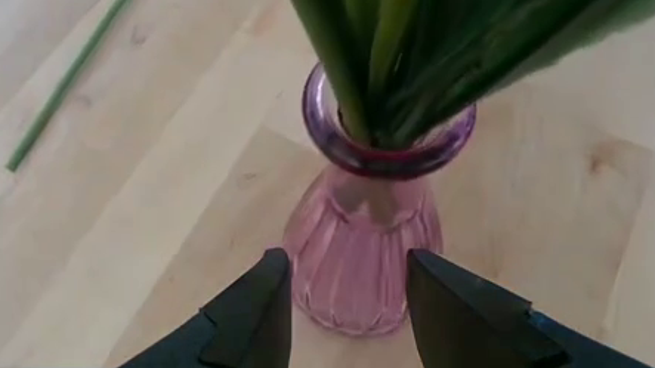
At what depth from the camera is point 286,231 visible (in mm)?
238

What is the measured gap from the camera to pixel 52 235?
23.8cm

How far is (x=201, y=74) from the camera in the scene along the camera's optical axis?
277 millimetres

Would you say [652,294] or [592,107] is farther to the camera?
[592,107]

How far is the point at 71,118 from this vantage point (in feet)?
0.873

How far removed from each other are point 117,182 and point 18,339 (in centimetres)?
8.9

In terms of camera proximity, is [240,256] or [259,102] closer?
[240,256]

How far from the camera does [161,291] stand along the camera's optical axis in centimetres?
22.7

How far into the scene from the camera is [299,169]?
0.826 ft

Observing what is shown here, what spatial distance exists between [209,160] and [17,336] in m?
0.126

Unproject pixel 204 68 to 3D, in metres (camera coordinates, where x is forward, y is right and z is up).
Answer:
(0.279, -0.072, 0.068)

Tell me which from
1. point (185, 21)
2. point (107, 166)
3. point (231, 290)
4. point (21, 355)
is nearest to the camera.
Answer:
point (231, 290)

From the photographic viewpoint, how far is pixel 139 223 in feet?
0.789

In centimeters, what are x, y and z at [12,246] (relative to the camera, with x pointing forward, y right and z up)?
(23.6, -16.2, -3.2)

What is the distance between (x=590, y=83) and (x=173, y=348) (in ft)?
0.912

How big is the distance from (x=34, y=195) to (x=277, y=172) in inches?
5.15

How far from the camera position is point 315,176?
25.0 centimetres

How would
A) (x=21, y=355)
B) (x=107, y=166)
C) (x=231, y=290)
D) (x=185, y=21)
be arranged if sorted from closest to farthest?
1. (x=231, y=290)
2. (x=21, y=355)
3. (x=107, y=166)
4. (x=185, y=21)

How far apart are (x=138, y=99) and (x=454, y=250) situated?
0.630 ft

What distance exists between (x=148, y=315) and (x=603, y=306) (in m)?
0.212

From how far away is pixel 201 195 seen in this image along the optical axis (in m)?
0.247

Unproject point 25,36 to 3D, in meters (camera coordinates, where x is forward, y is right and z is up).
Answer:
(0.290, -0.189, 0.093)
